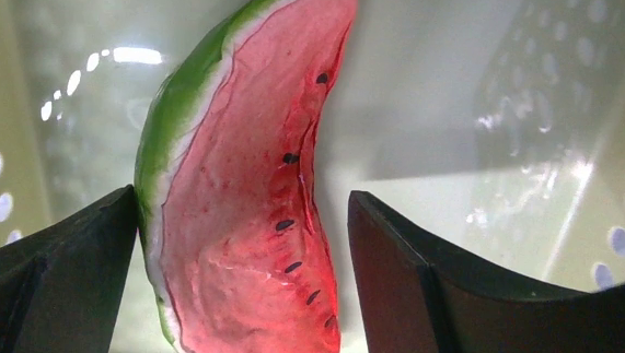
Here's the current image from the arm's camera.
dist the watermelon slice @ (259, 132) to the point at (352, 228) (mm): 42
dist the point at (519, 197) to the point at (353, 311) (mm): 78
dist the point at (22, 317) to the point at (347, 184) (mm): 112
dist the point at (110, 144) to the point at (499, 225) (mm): 141
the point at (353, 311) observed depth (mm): 200
